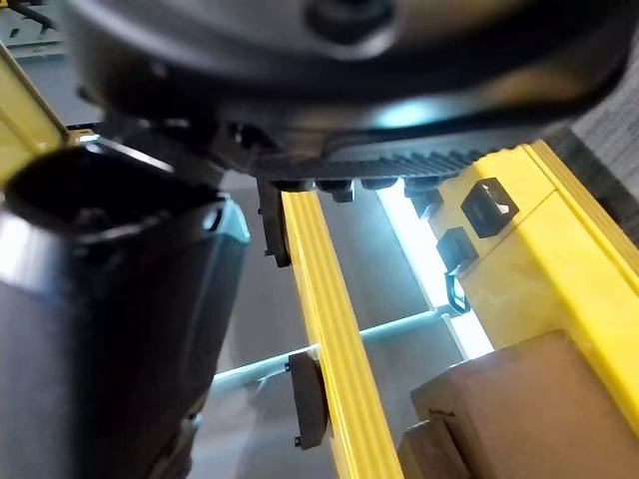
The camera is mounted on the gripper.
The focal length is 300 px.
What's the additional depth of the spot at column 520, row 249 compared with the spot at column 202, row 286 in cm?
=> 62.4 centimeters.
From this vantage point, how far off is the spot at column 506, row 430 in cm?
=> 50.3 centimeters.
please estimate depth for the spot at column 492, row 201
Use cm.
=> 68.4 centimeters.
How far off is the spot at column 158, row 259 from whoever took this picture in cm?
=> 4.9 centimeters.
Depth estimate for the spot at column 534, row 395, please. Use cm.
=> 53.3 centimeters.
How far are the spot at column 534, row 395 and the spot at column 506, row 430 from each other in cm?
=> 8.5 centimeters.
